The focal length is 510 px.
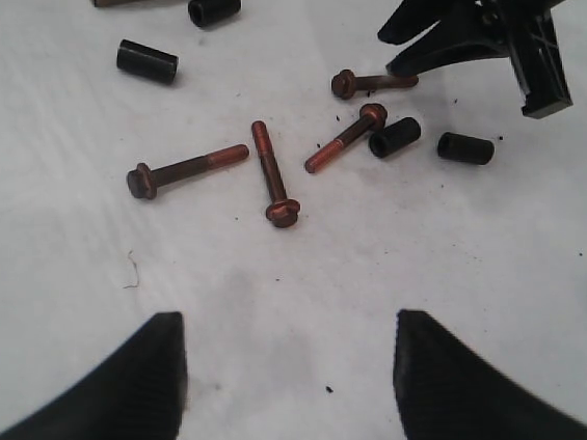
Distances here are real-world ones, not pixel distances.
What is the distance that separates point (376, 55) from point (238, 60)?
0.112m

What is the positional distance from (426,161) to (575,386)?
162 millimetres

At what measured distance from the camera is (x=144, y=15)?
13.38 inches

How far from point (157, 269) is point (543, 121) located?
0.324 m

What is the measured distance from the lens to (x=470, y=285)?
1.033 feet

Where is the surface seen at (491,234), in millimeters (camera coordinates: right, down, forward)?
(130, 9, 340)

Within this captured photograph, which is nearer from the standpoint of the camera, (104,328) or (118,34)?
(104,328)

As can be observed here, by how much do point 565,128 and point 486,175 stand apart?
10.6 cm

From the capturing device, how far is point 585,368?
31.1 centimetres

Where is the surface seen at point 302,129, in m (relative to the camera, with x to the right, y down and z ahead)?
(0.006, -0.060, 0.334)

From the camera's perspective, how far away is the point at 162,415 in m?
0.085

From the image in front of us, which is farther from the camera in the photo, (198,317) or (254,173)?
(254,173)

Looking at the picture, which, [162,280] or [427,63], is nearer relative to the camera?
[162,280]

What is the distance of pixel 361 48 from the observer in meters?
0.389

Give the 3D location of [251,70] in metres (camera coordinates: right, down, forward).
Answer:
(-0.028, -0.102, 0.345)

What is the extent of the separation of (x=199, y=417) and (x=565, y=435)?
0.627 feet

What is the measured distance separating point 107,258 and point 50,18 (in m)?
0.167

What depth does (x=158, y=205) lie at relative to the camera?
0.277m

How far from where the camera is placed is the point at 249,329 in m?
0.260

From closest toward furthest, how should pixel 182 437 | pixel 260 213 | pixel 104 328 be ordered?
pixel 182 437 < pixel 104 328 < pixel 260 213

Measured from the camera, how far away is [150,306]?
0.251 metres

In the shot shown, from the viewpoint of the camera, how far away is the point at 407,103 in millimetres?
376

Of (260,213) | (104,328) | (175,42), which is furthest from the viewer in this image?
(175,42)
